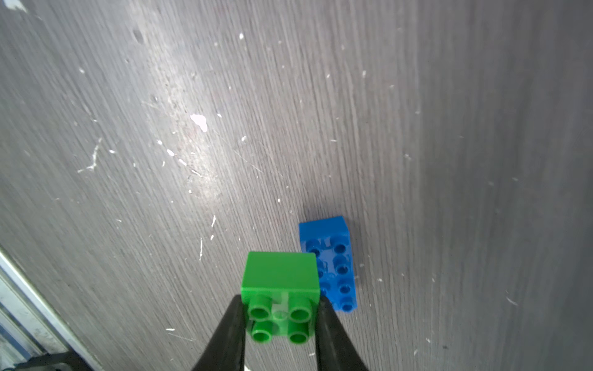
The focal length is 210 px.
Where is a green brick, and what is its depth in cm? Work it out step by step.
Location: (281, 279)
Edges: (241, 296), (319, 298)
Size in the image = sqrt((319 - 241)^2 + (298 - 296)^2) = 78 px
True size: about 3.2 cm
Depth = focal length * true size / size in the image = 210 * 3.2 / 78 = 8.6 cm
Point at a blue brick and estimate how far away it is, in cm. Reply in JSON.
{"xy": [324, 235], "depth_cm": 13.5}
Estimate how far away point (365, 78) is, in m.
0.116
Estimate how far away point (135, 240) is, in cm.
16.2
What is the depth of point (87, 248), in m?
0.166
